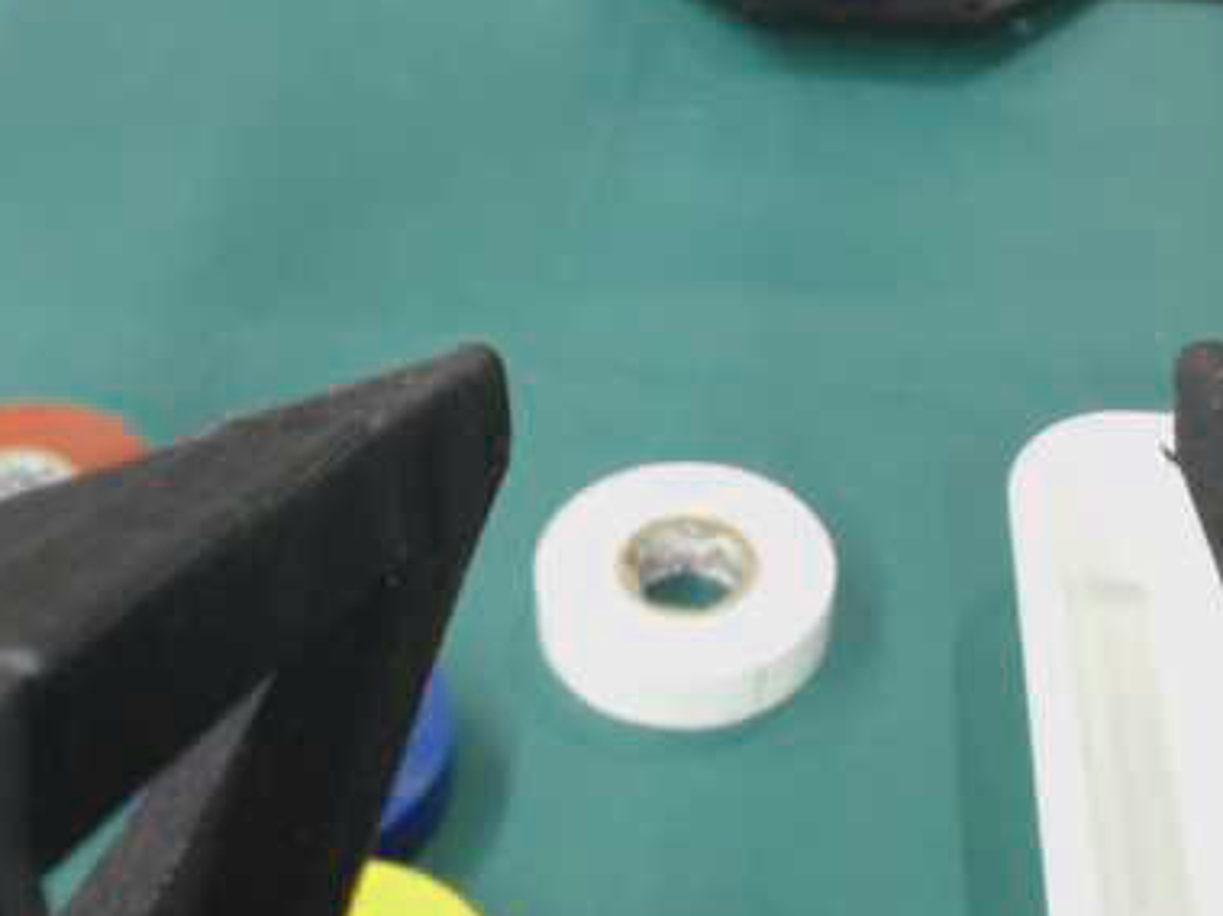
(1) For the blue tape roll seen at (x=421, y=827) and the white tape seen at (x=685, y=572), whose distance to the camera is larger?
A. the white tape
B. the blue tape roll
Solution: A. the white tape
(2) How wide does the hand have to open to take the white tape seen at (x=685, y=572)?
A. 3.2 cm
B. 7.1 cm
Solution: B. 7.1 cm
